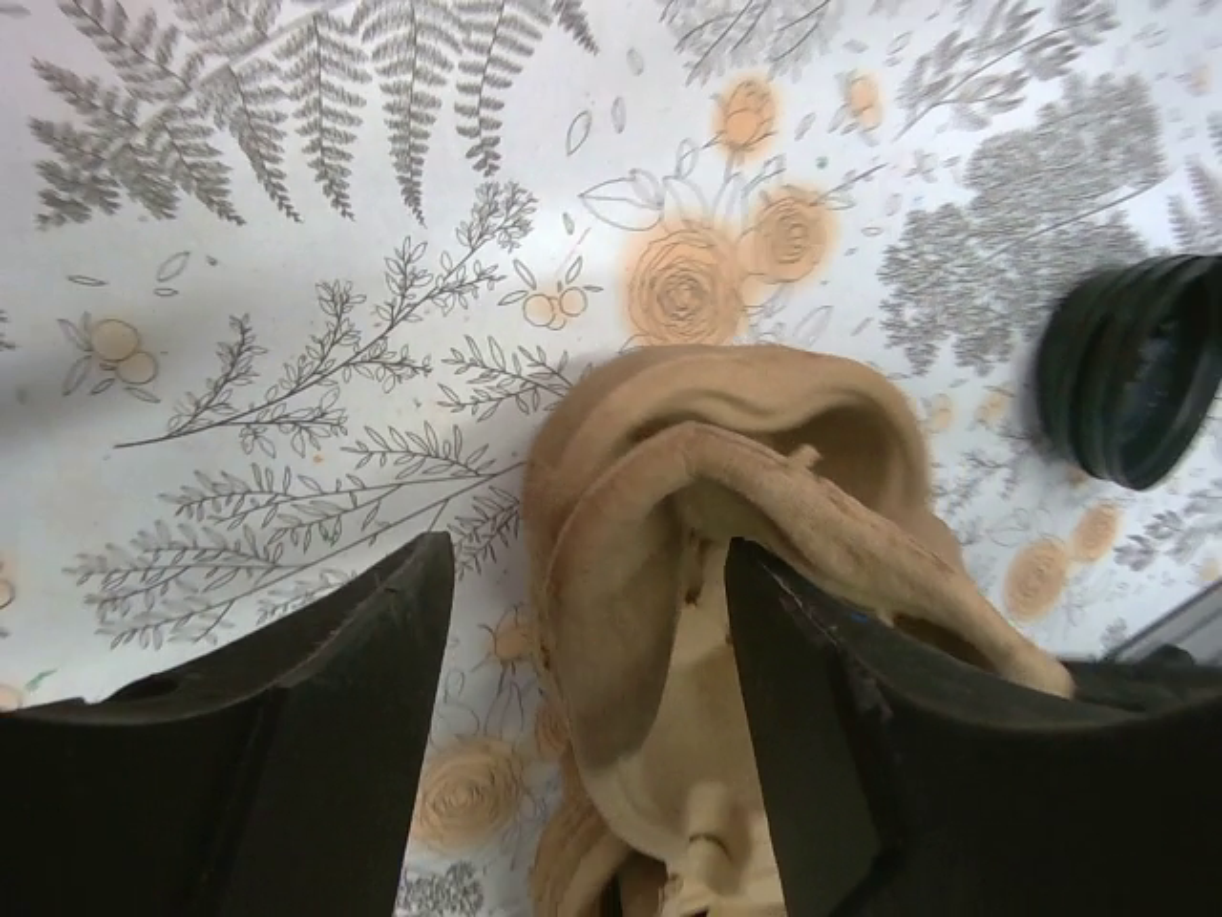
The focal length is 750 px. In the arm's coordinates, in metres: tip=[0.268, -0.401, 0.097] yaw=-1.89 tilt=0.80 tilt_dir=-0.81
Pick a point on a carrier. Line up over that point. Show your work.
Carrier: pixel (764, 535)
Where the gripper would land: (589, 556)
Gap right in the picture ≈ 0.029 m
Gap up in the picture ≈ 0.005 m
Picture right, in the arm's axes = (cos(yaw), sin(yaw)) = (cos(-1.89), sin(-1.89)) = (-0.314, -0.949)
Picture up, in the arm's axes = (-sin(yaw), cos(yaw)) = (0.949, -0.314)
Move = gap right × picture right + gap up × picture up = 0.029 × (-0.314, -0.949) + 0.005 × (0.949, -0.314) = (-0.004, -0.029) m
Goal = tip + move = (0.268, -0.401) + (-0.004, -0.029) = (0.264, -0.430) m
Distance to move = √((-0.004)² + (-0.029)²) = 0.029 m
Lined up to begin with (within 0.02 m)? 0.029 ≥ 0.02, so no
